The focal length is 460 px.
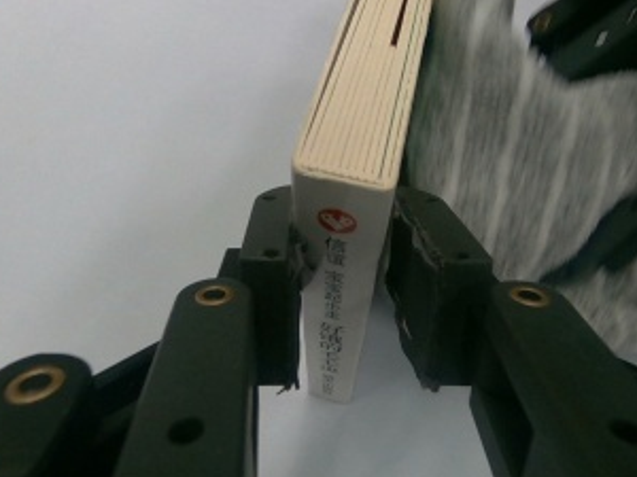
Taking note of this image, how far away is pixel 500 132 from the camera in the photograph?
0.132 meters

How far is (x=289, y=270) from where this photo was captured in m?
0.084

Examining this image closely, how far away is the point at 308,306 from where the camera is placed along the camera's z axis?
0.358ft

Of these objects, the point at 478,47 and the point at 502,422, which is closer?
the point at 502,422

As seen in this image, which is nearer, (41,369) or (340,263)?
(41,369)

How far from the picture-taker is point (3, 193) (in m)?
0.220

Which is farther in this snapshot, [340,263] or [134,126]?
[134,126]

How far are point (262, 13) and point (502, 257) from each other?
0.243 metres

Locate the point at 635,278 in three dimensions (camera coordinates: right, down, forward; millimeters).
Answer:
(111, 14, 160)

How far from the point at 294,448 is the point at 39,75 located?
0.824 ft

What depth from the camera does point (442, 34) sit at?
0.431 ft

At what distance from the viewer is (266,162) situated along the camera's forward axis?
0.775ft

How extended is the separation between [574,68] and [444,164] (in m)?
0.064

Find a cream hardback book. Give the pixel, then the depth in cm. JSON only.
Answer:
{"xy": [366, 138], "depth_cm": 8.2}

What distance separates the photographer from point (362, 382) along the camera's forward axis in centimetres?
18.0

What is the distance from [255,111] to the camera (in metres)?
0.255

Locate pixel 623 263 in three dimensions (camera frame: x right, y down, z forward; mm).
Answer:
(99, 8, 149)

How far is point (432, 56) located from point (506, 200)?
0.048m
